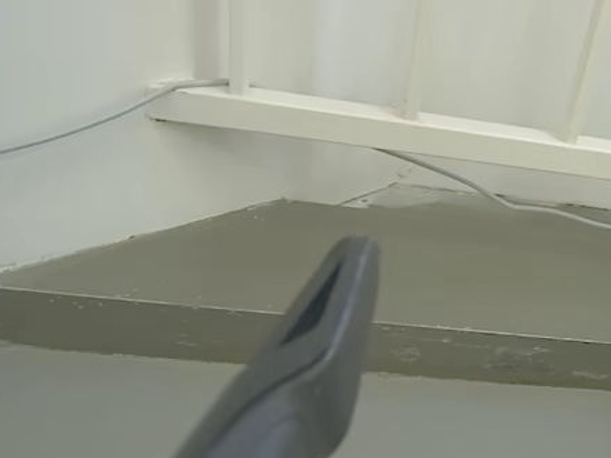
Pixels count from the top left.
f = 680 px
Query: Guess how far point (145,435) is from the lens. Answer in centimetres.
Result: 72.1
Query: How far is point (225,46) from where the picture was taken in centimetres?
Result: 78.2
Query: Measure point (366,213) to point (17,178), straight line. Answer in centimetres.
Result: 41.5
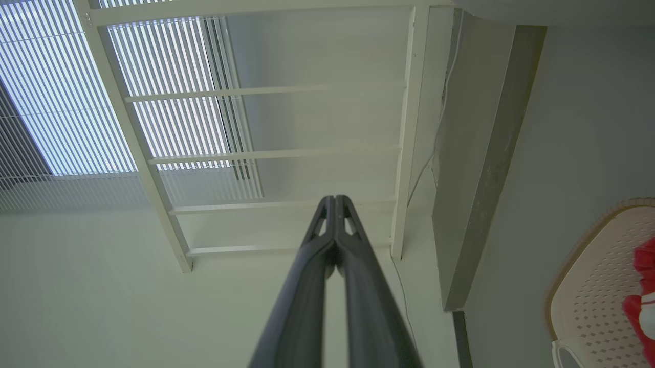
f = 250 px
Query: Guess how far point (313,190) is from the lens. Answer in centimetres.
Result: 111.9
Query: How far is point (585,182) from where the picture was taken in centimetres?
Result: 45.4
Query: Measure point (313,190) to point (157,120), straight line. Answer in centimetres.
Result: 64.6
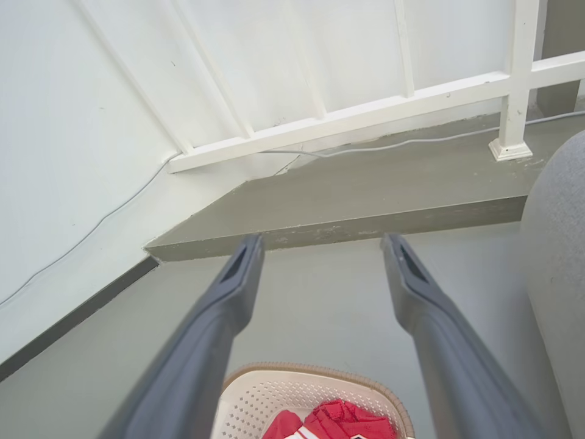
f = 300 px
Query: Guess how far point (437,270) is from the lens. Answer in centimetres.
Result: 57.9
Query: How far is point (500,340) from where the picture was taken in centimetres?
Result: 45.0
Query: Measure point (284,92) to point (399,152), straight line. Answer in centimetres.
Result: 38.5
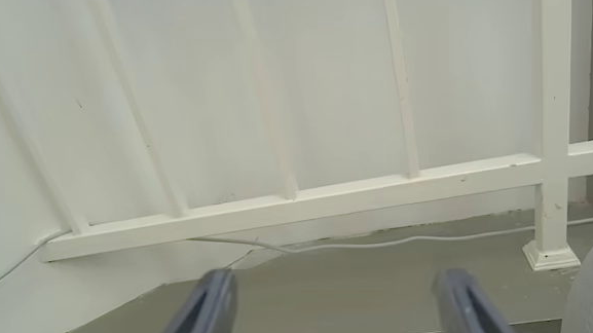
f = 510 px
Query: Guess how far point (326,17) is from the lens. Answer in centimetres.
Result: 94.6
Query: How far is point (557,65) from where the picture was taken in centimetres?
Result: 68.2
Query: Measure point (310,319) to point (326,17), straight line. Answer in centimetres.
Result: 53.7
